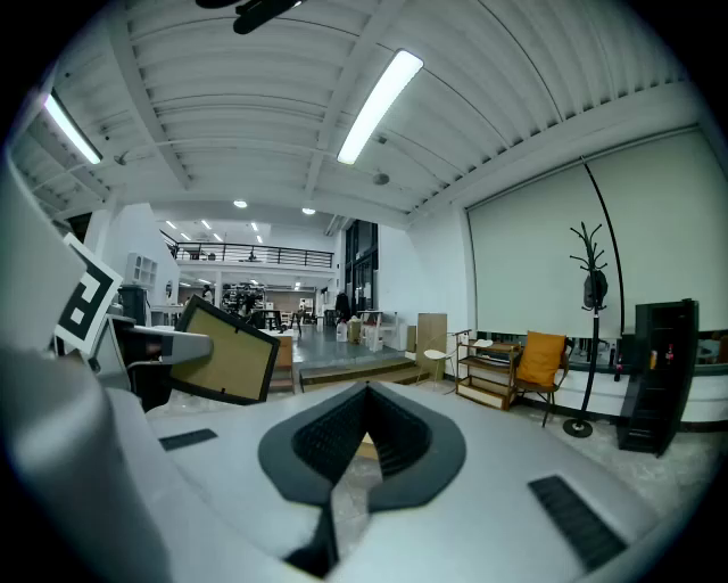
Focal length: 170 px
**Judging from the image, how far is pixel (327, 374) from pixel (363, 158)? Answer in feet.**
9.3 ft.

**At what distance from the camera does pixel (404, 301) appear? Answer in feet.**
11.0 ft.

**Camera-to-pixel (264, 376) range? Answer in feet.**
0.7 ft.

